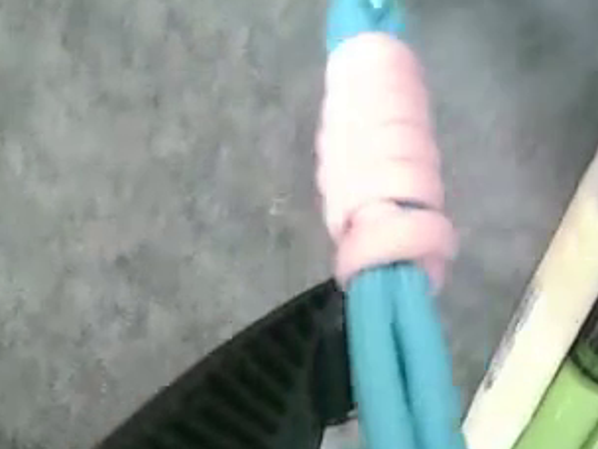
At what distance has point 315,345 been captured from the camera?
116 millimetres

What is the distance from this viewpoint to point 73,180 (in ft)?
0.567

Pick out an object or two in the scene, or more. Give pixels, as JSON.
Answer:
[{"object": "pink grip", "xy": [376, 156]}]

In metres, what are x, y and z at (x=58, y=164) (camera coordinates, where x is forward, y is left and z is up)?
(0.172, 0.044, 0.011)

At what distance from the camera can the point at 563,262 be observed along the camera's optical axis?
0.155 metres

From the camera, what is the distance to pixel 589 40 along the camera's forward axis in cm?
14.4

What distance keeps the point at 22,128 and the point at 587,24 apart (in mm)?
102

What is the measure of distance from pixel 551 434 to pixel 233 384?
91mm

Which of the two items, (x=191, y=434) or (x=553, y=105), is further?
(x=553, y=105)

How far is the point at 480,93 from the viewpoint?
0.499ft

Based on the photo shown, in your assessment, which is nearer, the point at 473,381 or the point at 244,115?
the point at 244,115

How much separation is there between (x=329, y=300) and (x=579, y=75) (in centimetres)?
6.2

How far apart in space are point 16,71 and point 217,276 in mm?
52

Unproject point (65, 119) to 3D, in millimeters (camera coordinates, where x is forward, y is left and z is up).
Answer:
(167, 41, 19)

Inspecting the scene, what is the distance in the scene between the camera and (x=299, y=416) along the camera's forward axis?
109 millimetres

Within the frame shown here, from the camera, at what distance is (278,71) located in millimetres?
156

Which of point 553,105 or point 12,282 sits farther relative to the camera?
point 12,282

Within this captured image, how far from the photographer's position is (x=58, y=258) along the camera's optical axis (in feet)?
0.599
